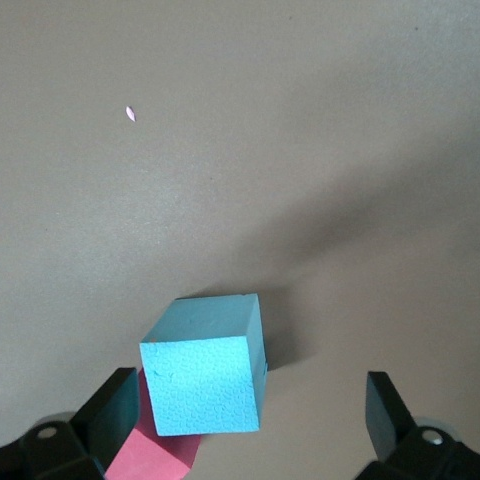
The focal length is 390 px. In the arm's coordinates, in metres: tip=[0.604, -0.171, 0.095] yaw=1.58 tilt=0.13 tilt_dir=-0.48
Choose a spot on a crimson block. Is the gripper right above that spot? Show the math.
Crimson block: pixel (159, 455)
Spot straight below the gripper: (271, 305)
Gap right in the image ≈ -0.065 m
Gap up in the image ≈ -0.072 m
Image right, in the arm's axes = (cos(yaw), sin(yaw)) = (cos(1.58), sin(1.58)) = (-0.009, 1.000)
Image up, in the arm's axes = (-sin(yaw), cos(yaw)) = (-1.000, -0.009)
Move = gap right × image right + gap up × image up = -0.065 × (-0.009, 1.000) + (-0.072) × (-1.000, -0.009) = (0.073, -0.064) m
New position = tip + move = (0.604, -0.171) + (0.073, -0.064) = (0.677, -0.235) m
Length of the move = √(0.073² + (-0.064)²) = 0.097 m
Lined up (within 0.02 m)? 0.097 ≥ 0.02, so no
